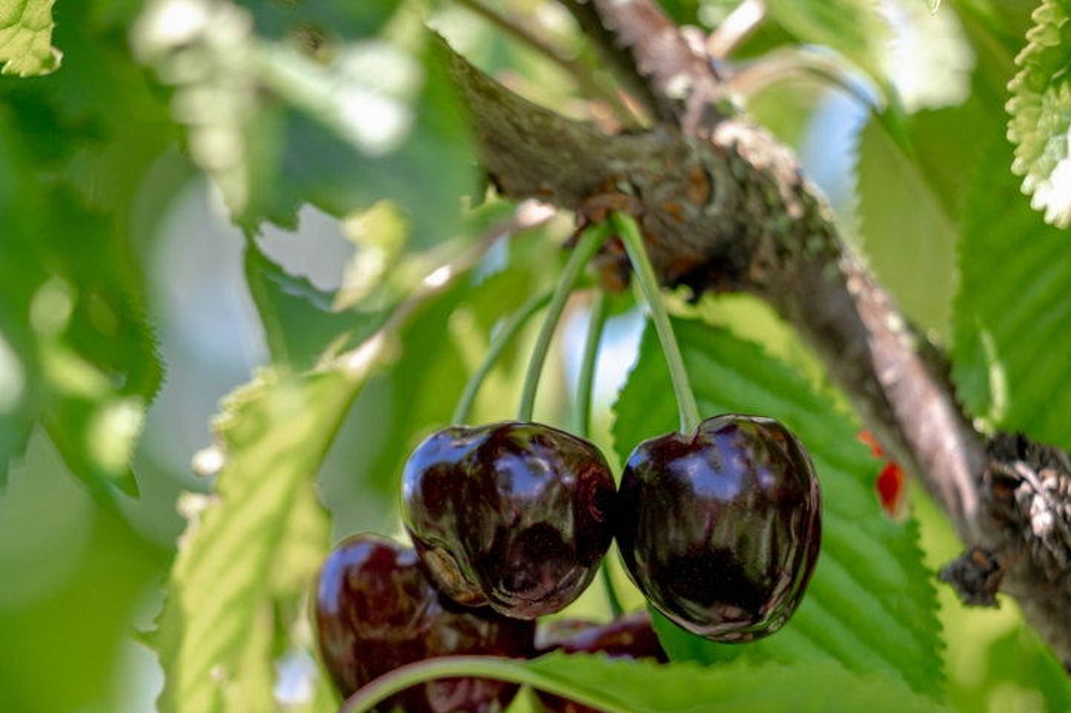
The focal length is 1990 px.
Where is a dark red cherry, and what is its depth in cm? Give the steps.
Position in the image: (722, 526)
Edge pixels: (716, 416), (728, 642)
Size in pixels = √((728 − 716)² + (642 − 416)²) = 226 px
True size ≈ 2.3 cm
Depth = focal length × true size / size in pixels = 1990 × 2.3 / 226 = 20.3 cm
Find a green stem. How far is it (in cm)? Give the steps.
Position in the image: (661, 318)
Edge pixels: (623, 214), (694, 434)
Size in pixels = √((694 − 623)² + (434 − 214)²) = 231 px
True size ≈ 2.6 cm
Depth = focal length × true size / size in pixels = 1990 × 2.6 / 231 = 22.4 cm
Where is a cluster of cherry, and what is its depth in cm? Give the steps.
Position in the image: (548, 553)
Edge pixels: (317, 633), (816, 504)
Size in pixels = √((816 − 317)² + (633 − 504)²) = 515 px
True size ≈ 5.4 cm
Depth = focal length × true size / size in pixels = 1990 × 5.4 / 515 = 20.9 cm
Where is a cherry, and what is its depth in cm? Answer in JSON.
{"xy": [401, 633], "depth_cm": 23.9}
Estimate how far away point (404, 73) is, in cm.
15.2
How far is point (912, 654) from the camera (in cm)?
23.1
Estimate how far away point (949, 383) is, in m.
0.241
